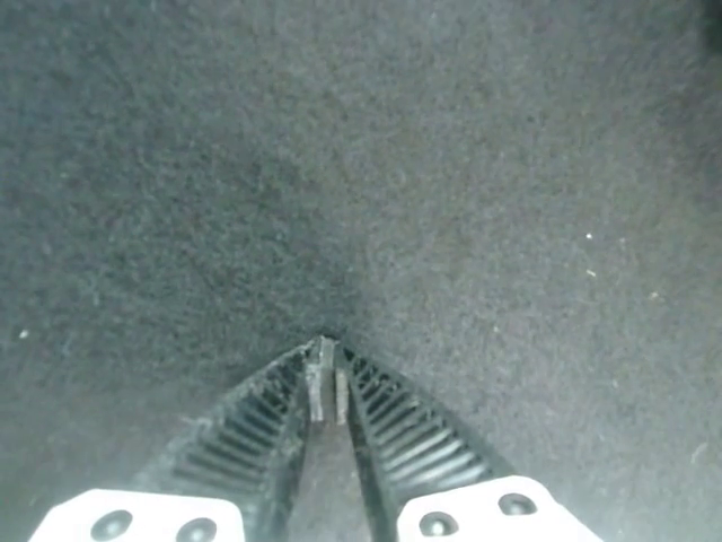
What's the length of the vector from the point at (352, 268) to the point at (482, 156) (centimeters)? 4.9
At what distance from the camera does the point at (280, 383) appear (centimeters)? 11.3
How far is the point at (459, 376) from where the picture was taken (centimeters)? 14.5
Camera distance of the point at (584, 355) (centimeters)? 15.0
